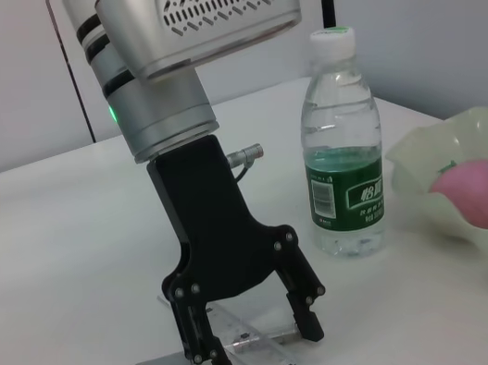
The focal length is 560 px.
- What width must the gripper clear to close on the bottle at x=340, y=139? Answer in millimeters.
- approximately 57 mm
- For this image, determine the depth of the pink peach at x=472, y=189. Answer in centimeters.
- approximately 42.1 cm
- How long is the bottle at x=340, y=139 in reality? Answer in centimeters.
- approximately 17.8 cm
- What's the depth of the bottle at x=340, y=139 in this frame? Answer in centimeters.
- approximately 41.0 cm
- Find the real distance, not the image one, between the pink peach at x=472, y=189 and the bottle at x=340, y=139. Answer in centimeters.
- approximately 10.7 cm
